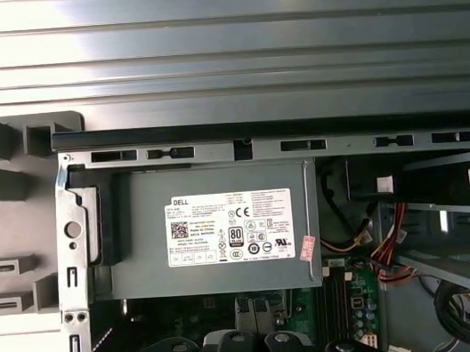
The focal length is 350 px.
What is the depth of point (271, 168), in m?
0.22
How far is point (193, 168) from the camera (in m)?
0.22
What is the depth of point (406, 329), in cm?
36.4
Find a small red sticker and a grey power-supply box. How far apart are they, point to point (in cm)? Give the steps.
Small red sticker: pixel (309, 243), depth ~ 21.5 cm
Grey power-supply box: pixel (227, 228), depth ~ 21.5 cm
Difference in the image plane ~ 5.1 cm
Depth difference = 21.5 - 21.5 = 0.0 cm
Distance = sqrt(difference in the image plane**2 + depth difference**2) = sqrt(5.1**2 + 0.0**2) = 5.1 cm
